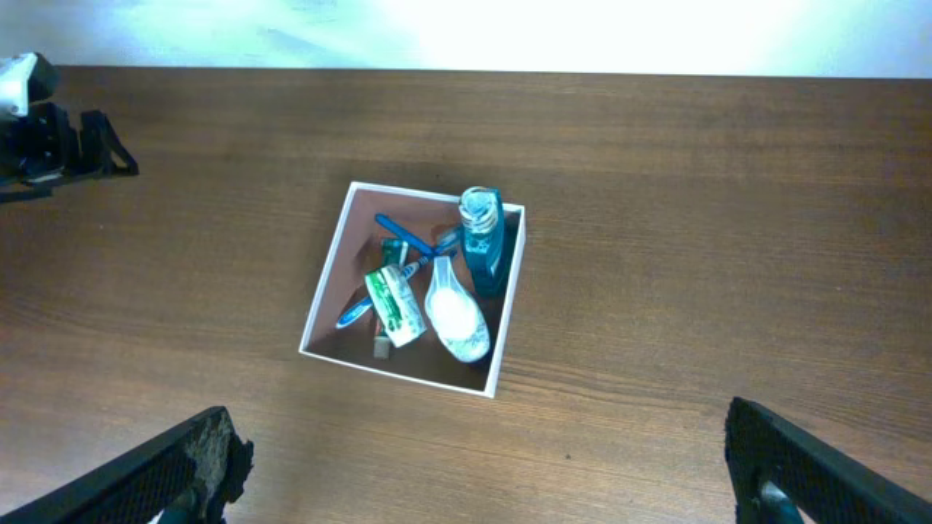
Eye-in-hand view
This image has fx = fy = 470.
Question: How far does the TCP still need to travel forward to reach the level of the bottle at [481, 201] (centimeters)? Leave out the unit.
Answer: 31.2

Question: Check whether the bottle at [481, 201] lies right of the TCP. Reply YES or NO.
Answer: YES

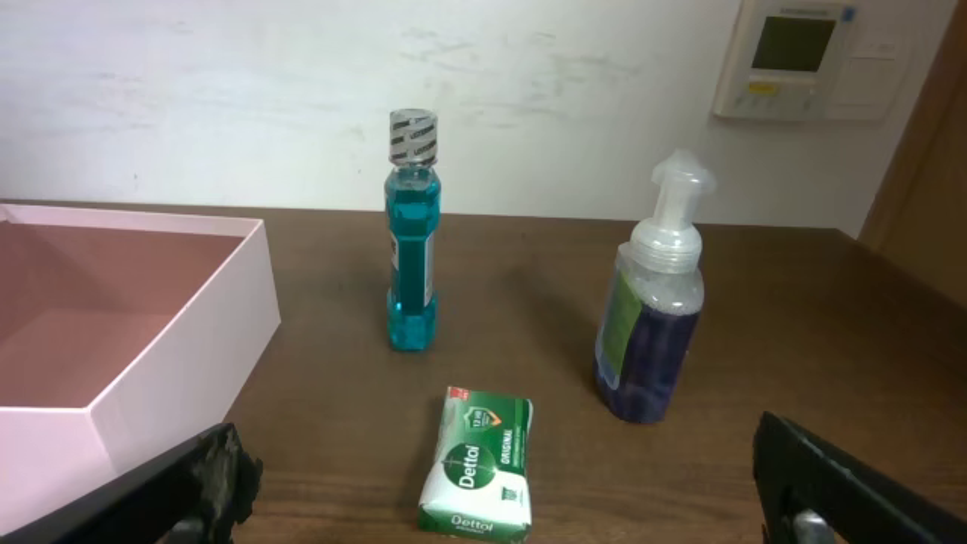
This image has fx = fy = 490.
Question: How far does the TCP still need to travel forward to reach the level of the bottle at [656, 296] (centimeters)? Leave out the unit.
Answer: 19.0

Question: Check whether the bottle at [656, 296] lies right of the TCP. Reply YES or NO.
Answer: YES

